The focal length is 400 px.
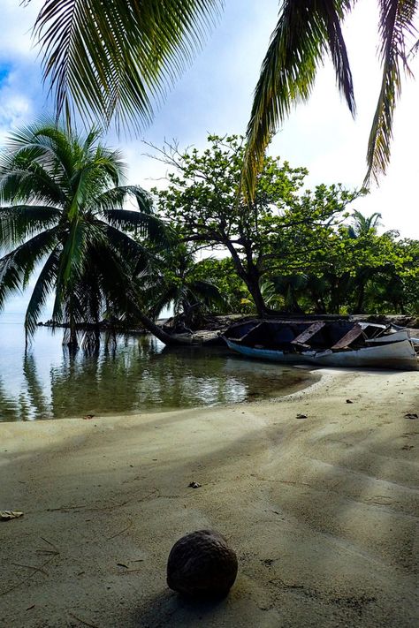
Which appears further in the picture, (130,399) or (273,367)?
(273,367)

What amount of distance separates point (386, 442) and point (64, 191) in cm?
1682

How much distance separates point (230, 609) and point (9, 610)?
93cm

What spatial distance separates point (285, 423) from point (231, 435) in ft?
2.79

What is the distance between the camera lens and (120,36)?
333 centimetres

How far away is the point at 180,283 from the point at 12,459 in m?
17.6

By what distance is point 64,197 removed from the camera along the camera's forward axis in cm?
1652

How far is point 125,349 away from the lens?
2245 centimetres

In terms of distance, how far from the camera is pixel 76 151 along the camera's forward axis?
55.4 feet

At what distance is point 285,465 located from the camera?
3432 mm

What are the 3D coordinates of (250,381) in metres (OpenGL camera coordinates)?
(1.08, -1.76, -10.40)

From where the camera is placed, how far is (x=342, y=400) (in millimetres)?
6426

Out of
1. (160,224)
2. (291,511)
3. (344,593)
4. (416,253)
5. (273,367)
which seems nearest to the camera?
(344,593)

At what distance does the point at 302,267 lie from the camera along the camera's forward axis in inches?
816

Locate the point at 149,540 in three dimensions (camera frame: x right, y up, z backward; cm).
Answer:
(-33, -127, -222)

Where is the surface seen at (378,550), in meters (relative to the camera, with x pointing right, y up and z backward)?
(0.87, -1.21, -2.03)

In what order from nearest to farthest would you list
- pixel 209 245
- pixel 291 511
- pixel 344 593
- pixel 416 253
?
1. pixel 344 593
2. pixel 291 511
3. pixel 209 245
4. pixel 416 253

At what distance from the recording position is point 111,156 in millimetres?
18203

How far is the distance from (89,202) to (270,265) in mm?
10474

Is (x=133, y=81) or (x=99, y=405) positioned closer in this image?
(x=133, y=81)

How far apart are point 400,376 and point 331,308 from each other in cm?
2457

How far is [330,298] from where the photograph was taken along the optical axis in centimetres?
3422

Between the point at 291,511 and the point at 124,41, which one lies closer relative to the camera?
the point at 291,511
